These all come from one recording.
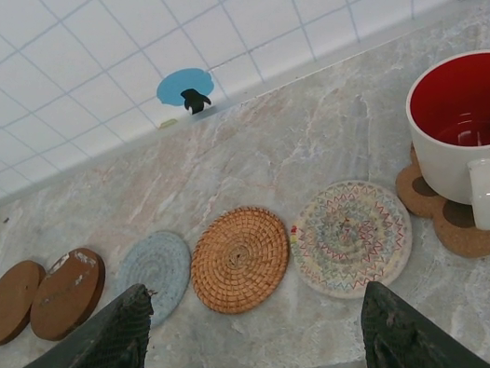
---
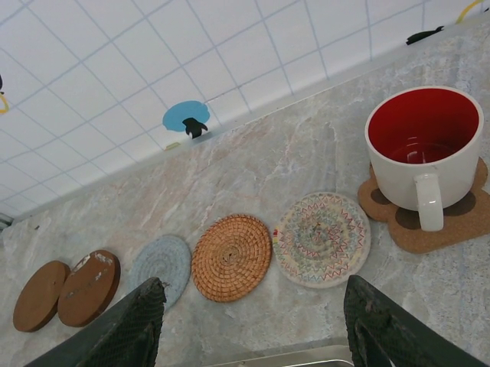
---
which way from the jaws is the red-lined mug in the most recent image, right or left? Right
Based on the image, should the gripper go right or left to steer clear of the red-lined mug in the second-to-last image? Left
